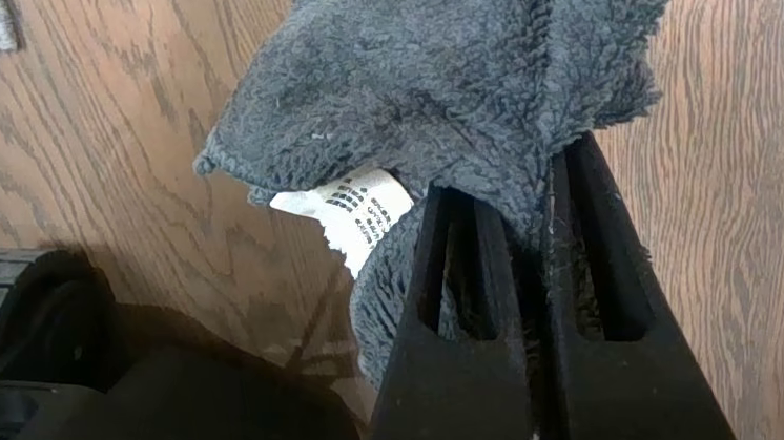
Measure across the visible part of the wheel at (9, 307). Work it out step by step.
True size ≈ 8.2 cm
Opposite edges: (7, 365), (11, 250)
Size in the image = √((11 - 7)² + (365 - 250)²) = 115 px
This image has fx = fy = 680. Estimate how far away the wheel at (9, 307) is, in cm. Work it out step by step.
Distance from the camera = focal length × true size / size in the image = 680 × 8.2 / 115 = 48.5 cm
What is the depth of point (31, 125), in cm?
46.1
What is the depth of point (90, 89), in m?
0.449
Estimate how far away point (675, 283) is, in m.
0.488
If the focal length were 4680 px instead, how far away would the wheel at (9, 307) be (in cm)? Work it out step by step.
Distance from the camera = focal length × true size / size in the image = 4680 × 8.2 / 115 = 333.7 cm
